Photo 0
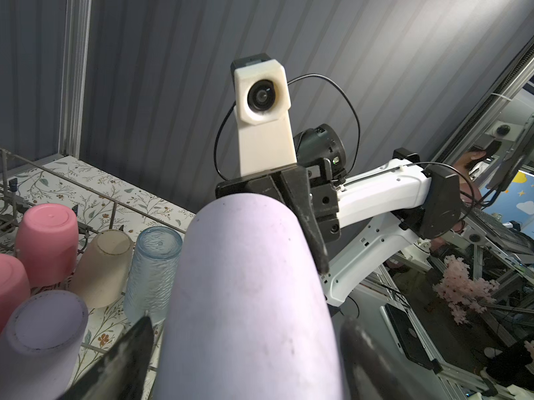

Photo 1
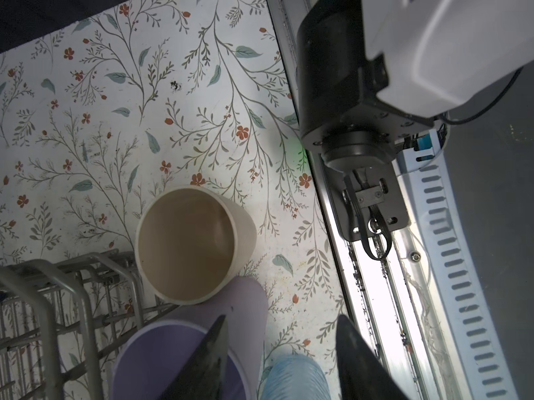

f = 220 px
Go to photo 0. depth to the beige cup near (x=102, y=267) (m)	0.30
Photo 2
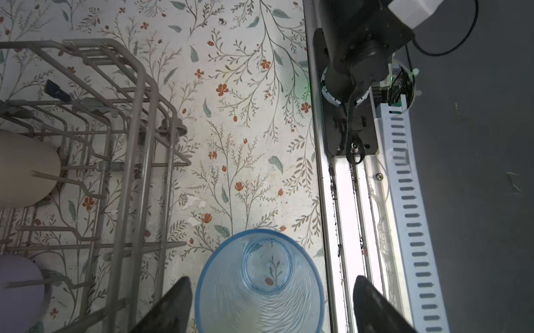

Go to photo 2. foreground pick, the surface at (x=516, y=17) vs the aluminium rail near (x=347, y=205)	aluminium rail near (x=347, y=205)
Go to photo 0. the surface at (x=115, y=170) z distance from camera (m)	0.70
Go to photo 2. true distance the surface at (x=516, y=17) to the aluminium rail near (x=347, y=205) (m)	0.40
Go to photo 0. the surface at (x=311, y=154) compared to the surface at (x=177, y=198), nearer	surface at (x=311, y=154)
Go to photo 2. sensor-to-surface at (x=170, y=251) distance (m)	0.28
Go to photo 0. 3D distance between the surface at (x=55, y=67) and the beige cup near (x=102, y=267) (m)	0.56
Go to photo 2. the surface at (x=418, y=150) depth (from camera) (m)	0.30
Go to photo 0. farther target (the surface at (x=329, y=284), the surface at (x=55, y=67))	surface at (x=55, y=67)
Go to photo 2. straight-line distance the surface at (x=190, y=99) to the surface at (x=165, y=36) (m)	0.12
